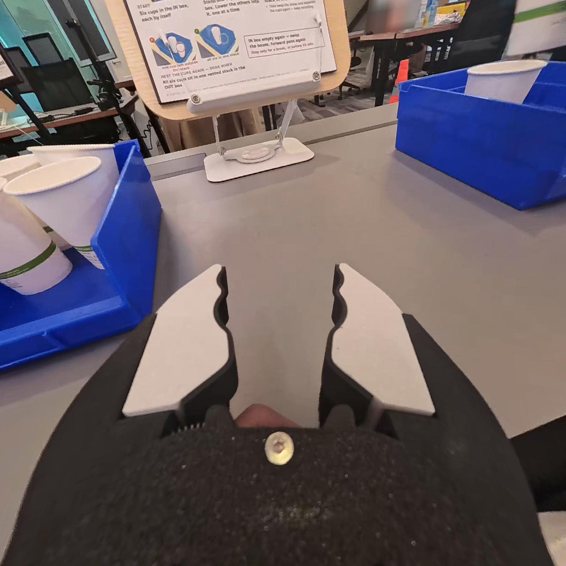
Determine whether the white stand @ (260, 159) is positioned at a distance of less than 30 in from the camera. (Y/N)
Y

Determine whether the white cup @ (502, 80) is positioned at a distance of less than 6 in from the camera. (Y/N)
N

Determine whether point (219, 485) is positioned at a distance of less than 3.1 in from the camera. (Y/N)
Y

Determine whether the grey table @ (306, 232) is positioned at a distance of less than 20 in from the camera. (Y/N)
Y

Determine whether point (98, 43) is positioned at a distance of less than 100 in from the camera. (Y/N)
Y

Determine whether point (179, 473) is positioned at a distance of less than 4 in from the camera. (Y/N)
Y

